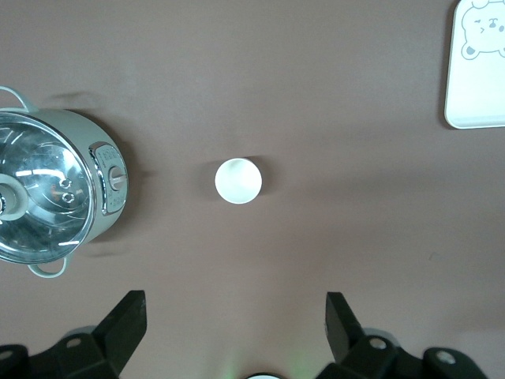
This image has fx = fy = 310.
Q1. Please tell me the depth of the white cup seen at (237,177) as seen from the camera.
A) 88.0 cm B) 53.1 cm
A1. B

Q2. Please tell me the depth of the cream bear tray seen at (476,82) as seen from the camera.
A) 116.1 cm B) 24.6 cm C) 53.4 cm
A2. C

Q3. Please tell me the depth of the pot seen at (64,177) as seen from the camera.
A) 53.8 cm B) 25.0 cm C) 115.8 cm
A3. A

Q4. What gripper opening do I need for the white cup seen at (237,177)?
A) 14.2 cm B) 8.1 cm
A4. B

